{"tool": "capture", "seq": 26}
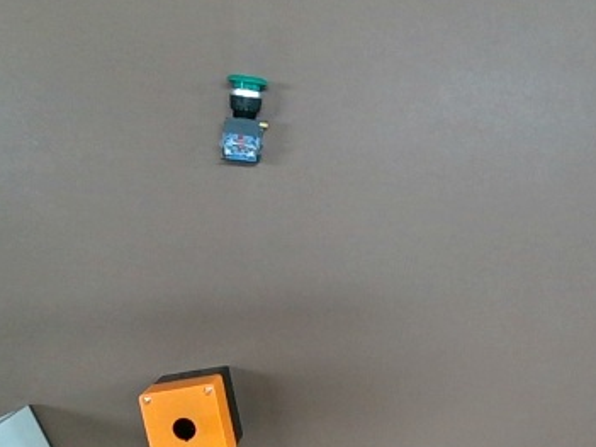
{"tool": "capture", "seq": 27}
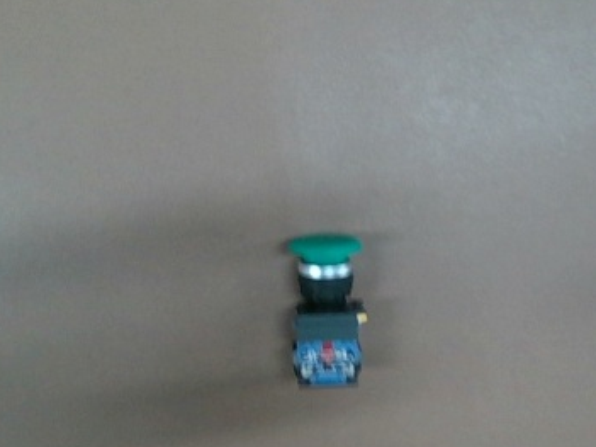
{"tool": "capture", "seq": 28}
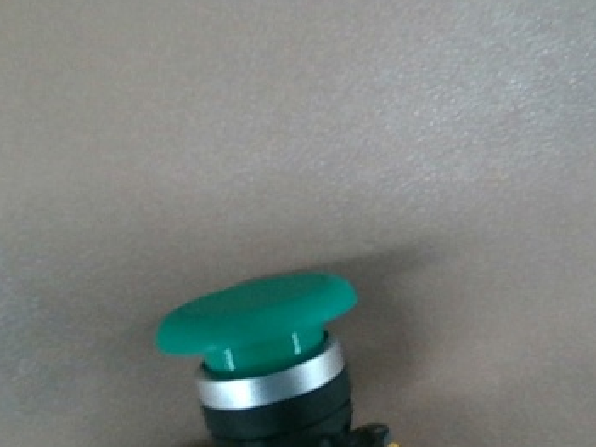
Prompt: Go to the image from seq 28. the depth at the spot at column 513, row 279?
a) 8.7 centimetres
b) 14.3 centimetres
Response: b

